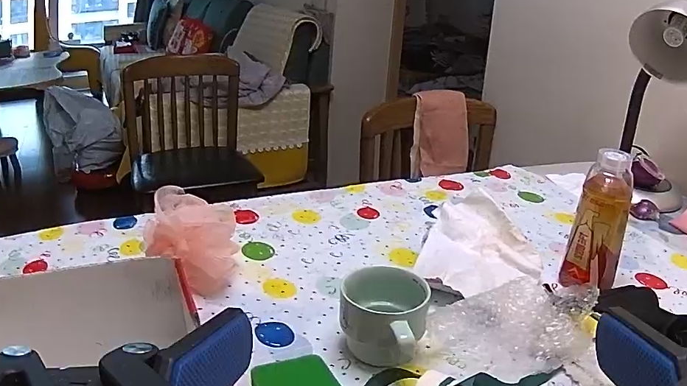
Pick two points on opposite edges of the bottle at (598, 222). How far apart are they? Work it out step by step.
Physical size ≈ 6.4 cm
Edge pixels: (574, 216), (625, 230)
Apparent size = √((625 - 574)² + (230 - 216)²) = 53 px
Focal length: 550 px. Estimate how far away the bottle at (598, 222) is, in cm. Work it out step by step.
Depth = focal length × physical size / apparent size = 550 × 6.4 / 53 = 66.4 cm
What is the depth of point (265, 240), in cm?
71.8
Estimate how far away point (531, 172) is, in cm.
108.6
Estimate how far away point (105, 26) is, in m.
4.01
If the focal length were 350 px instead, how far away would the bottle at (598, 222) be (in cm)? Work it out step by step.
Depth = focal length × physical size / apparent size = 350 × 6.4 / 53 = 42.3 cm
